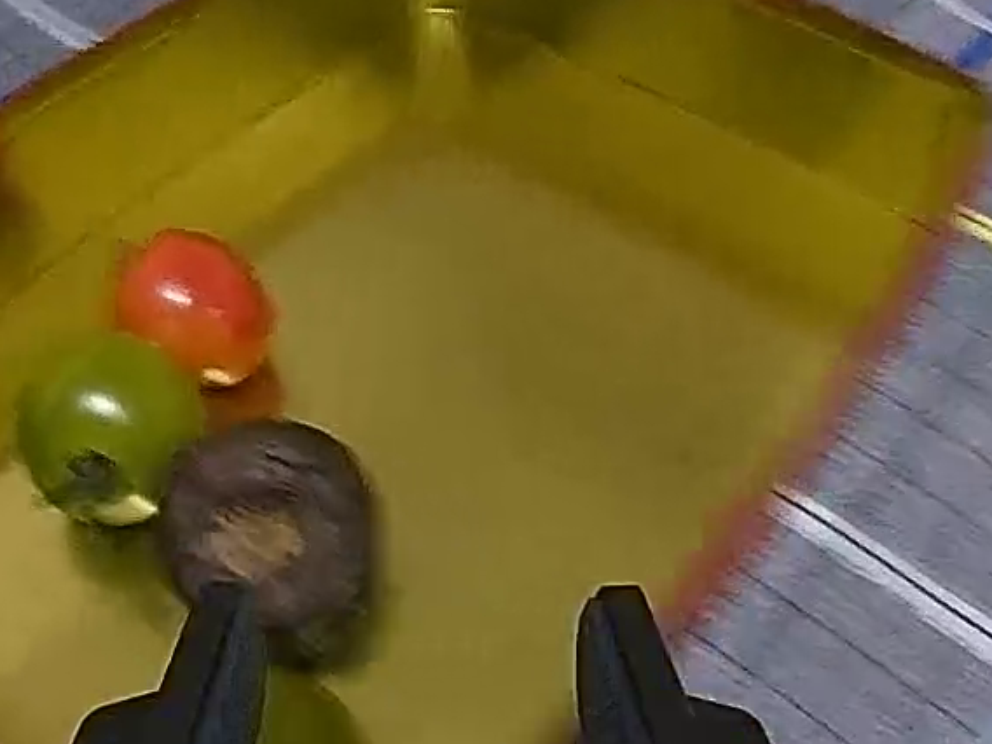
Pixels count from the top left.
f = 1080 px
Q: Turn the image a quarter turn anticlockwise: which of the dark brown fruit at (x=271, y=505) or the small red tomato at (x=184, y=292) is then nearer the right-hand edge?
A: The dark brown fruit
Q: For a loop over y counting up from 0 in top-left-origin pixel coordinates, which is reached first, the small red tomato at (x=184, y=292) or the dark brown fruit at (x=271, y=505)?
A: The small red tomato
